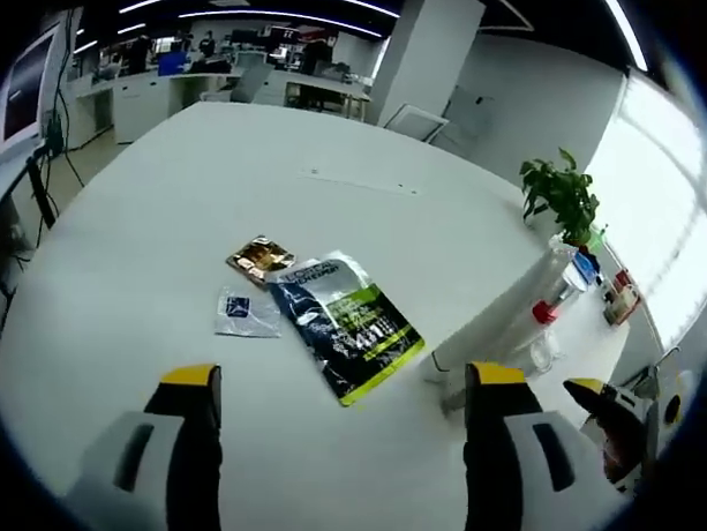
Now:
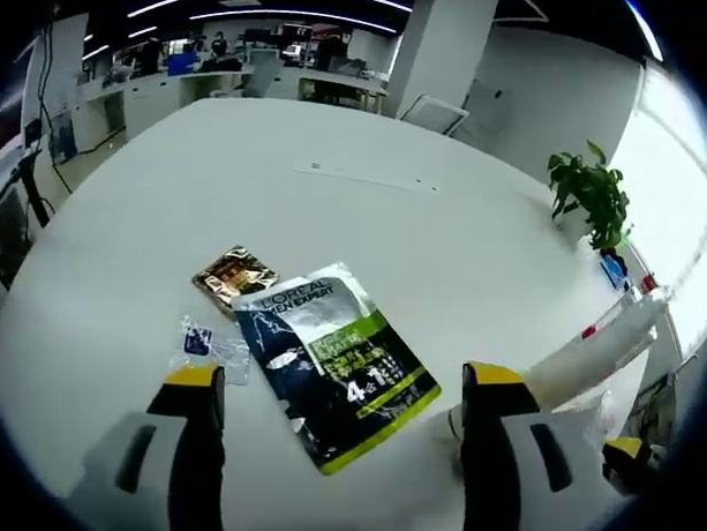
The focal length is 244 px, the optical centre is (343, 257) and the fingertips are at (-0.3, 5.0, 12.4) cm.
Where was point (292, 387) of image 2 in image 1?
[316, 337]
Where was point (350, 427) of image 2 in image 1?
[360, 367]
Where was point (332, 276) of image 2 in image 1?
[337, 259]
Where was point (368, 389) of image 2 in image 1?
[371, 339]
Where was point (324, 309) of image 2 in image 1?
[334, 282]
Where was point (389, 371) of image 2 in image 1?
[385, 326]
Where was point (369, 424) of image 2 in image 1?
[374, 365]
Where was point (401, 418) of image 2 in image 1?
[397, 361]
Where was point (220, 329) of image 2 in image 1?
[256, 297]
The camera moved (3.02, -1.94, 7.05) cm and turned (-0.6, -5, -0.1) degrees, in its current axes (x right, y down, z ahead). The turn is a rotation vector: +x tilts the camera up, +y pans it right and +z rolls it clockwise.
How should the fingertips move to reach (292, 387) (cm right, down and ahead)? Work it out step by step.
Same point in image 1: (316, 337)
Lens distortion: too large to triangulate
Depth by eye ≈ 15.6 cm
Right of the camera ≈ -3.7 cm
Down from the camera ≈ 9.4 cm
Offset = (right, down, depth) - fingertips = (-3.7, 9.4, 15.6) - (-0.3, 5.0, 12.4) = (-3.4, 4.4, 3.2) cm
Between the fingers? no
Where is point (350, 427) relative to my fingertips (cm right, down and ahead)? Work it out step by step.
Same point in image 1: (360, 367)
Lens distortion: too large to triangulate
Depth by eye ≈ 14.2 cm
Right of the camera ≈ 0.5 cm
Down from the camera ≈ 12.1 cm
Offset = (right, down, depth) - fingertips = (0.5, 12.1, 14.2) - (-0.3, 5.0, 12.4) = (0.8, 7.1, 1.8) cm
Between the fingers? no
